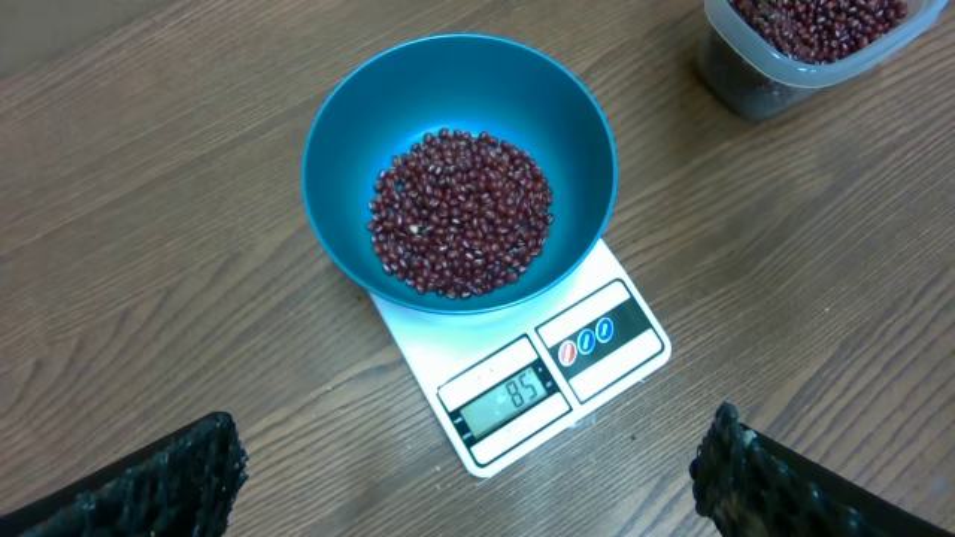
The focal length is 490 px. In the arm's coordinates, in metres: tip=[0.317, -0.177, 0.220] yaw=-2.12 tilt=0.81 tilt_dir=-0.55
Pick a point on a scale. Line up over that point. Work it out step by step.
Scale: pixel (606, 331)
Going straight down, the gripper lands at: (477, 445)
Offset right in the image ~ 0.083 m
Offset up in the image ~ 0.070 m
Image right, in the arm's axes = (cos(yaw), sin(yaw)) = (cos(-2.12), sin(-2.12)) = (-0.522, -0.853)
Image up, in the arm's axes = (-sin(yaw), cos(yaw)) = (0.853, -0.522)
Move = offset right * image right + offset up * image up = 0.083 * (-0.522, -0.853) + 0.070 * (0.853, -0.522) = (0.016, -0.107) m
Goal = tip + move = (0.317, -0.177) + (0.016, -0.107) = (0.333, -0.284) m
Distance to move = sqrt(0.016**2 + (-0.107)**2) = 0.108 m
Lined up before moving (within 0.02 m)? 0.108 >= 0.02, so no
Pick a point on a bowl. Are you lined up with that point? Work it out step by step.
Bowl: pixel (342, 142)
Going straight down, the gripper lands at: (477, 445)
Offset right in the image ~ -0.081 m
Offset up in the image ~ 0.169 m
Image right, in the arm's axes = (cos(yaw), sin(yaw)) = (cos(-2.12), sin(-2.12)) = (-0.522, -0.853)
Image up, in the arm's axes = (-sin(yaw), cos(yaw)) = (0.853, -0.522)
Move = offset right * image right + offset up * image up = -0.081 * (-0.522, -0.853) + 0.169 * (0.853, -0.522) = (0.186, -0.019) m
Goal = tip + move = (0.317, -0.177) + (0.186, -0.019) = (0.503, -0.196) m
Distance to move = sqrt(0.186**2 + (-0.019)**2) = 0.187 m
Lined up (within 0.02 m)? 0.187 >= 0.02, so no
